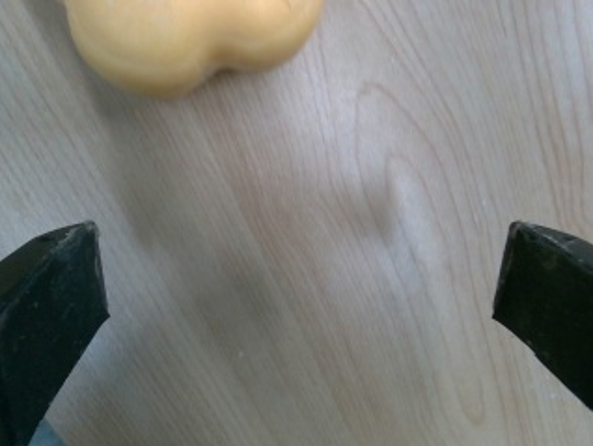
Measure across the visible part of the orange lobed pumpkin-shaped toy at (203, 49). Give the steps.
True size ≈ 4.3 cm
Opposite edges: (77, 49), (299, 49)
Size in the image = 299 - 77 = 222 px
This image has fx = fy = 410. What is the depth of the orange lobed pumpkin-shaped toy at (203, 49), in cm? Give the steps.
Distance = focal length * true size / size in the image = 410 * 4.3 / 222 = 7.9 cm
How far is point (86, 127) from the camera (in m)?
0.108
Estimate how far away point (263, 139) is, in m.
0.115
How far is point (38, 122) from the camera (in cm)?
10.6
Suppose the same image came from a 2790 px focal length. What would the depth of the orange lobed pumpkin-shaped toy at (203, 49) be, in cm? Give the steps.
Distance = focal length * true size / size in the image = 2790 * 4.3 / 222 = 54.0 cm
